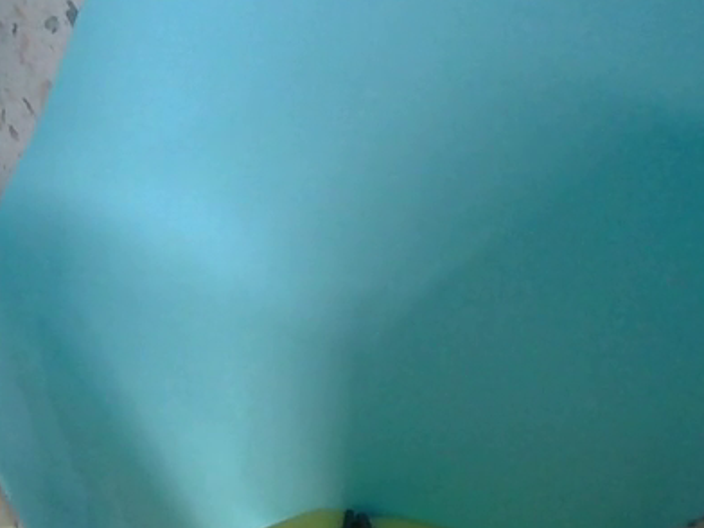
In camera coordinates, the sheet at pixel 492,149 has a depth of 6.7 cm.
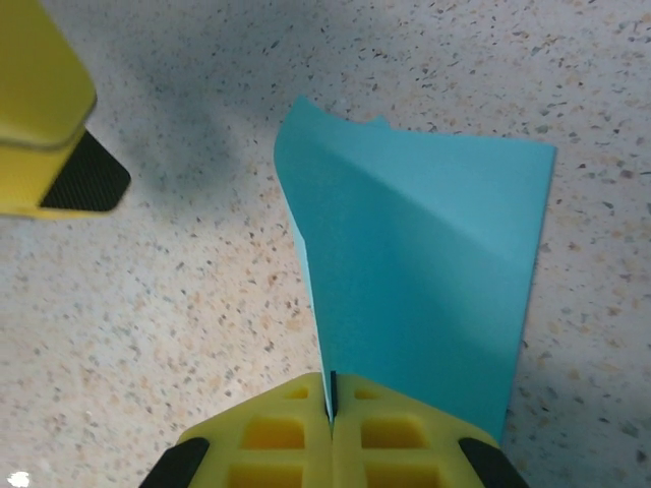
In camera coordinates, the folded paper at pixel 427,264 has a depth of 12.8 cm.
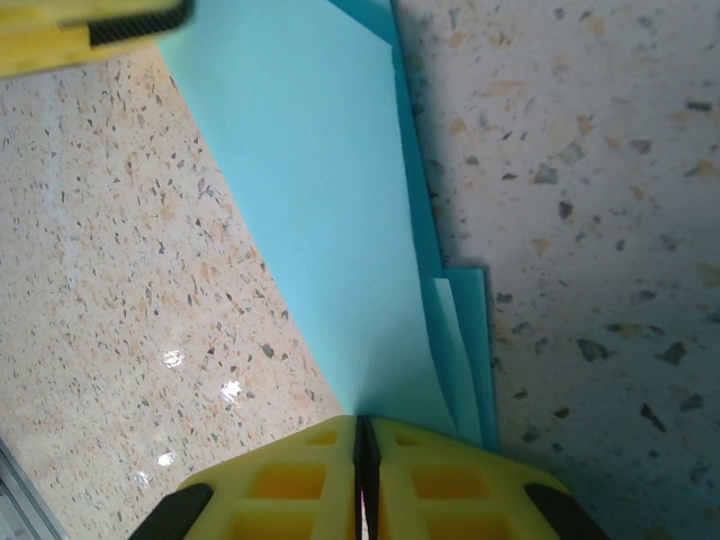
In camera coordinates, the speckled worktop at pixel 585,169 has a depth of 6.1 cm.
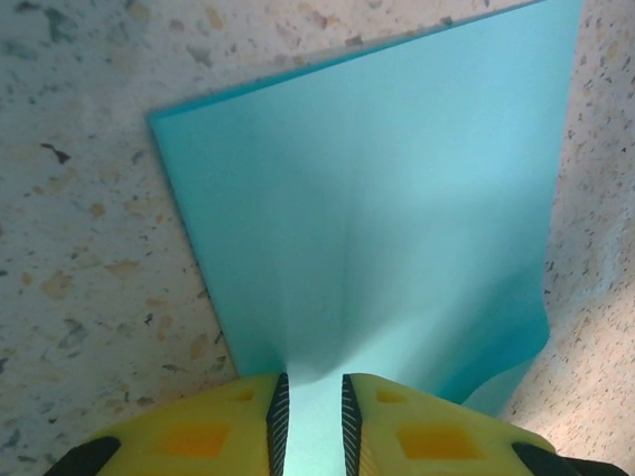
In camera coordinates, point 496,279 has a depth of 12.3 cm.
